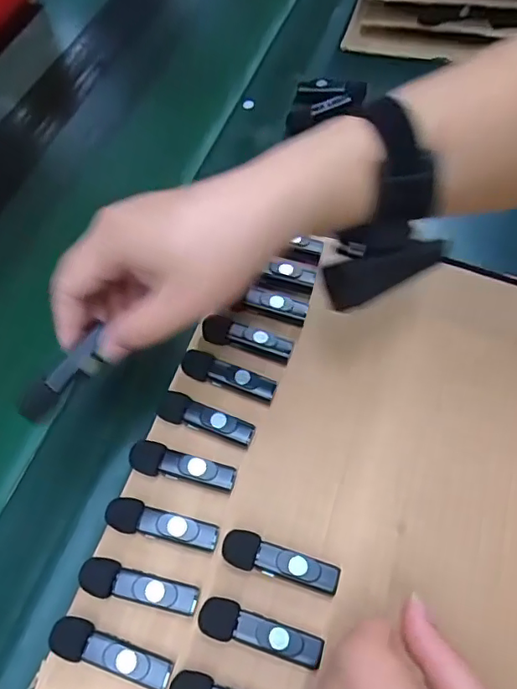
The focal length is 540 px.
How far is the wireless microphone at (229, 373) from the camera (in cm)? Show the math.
Opposite edges: (182, 359), (275, 390)
True size across the line of sight ≈ 6.4 cm
Size in the image = √((275 − 182)² + (390 − 359)²) = 98 px
Depth = focal length × true size ÷ size in the image = 540 × 6.4 ÷ 98 = 35.3 cm
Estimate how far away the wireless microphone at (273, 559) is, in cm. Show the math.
Opposite edges: (222, 543), (338, 582)
True size across the line of sight ≈ 6.7 cm
Size in the image = √((338 − 222)² + (582 − 543)²) = 122 px
Depth = focal length × true size ÷ size in the image = 540 × 6.7 ÷ 122 = 29.7 cm
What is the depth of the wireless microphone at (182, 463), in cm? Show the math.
Opposite edges: (130, 453), (235, 479)
True size across the line of sight ≈ 6.5 cm
Size in the image = √((235 − 130)² + (479 − 453)²) = 108 px
Depth = focal length × true size ÷ size in the image = 540 × 6.5 ÷ 108 = 32.5 cm
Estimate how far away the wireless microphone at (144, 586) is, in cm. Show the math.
Opposite edges: (79, 572), (197, 601)
True size across the line of sight ≈ 6.6 cm
Size in the image = √((197 − 79)² + (601 − 572)²) = 122 px
Depth = focal length × true size ÷ size in the image = 540 × 6.6 ÷ 122 = 29.2 cm
